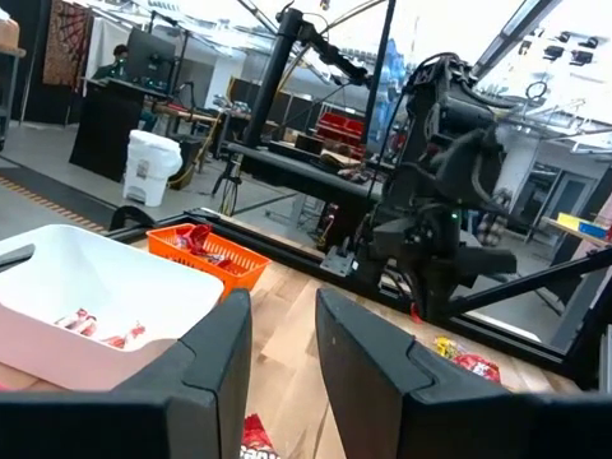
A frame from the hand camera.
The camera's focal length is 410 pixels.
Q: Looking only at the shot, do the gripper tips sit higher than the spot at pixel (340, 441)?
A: yes
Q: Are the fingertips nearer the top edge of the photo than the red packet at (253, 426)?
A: yes
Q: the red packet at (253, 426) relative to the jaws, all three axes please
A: left by 6 mm, down by 204 mm and forward by 162 mm
